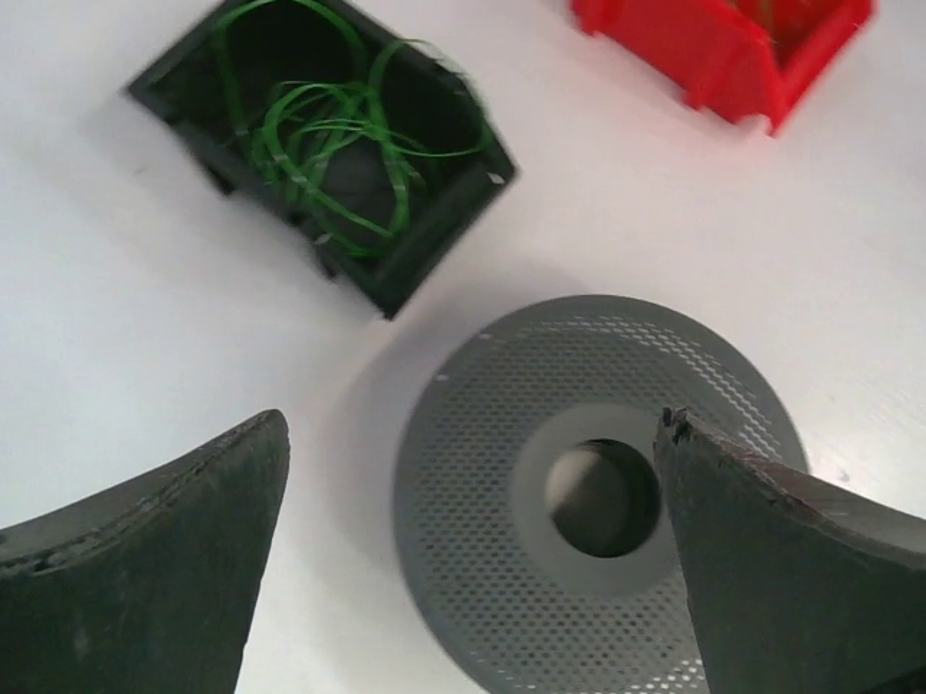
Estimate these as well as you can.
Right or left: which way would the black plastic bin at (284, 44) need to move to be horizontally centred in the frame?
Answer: right
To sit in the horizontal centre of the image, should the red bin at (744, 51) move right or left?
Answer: left
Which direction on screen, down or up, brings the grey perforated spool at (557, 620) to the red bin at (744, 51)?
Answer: up
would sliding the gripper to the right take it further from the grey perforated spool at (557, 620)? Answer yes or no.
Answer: no
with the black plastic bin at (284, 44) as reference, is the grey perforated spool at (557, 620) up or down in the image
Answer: down
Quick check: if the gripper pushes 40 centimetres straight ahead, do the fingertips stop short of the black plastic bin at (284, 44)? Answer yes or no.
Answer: no
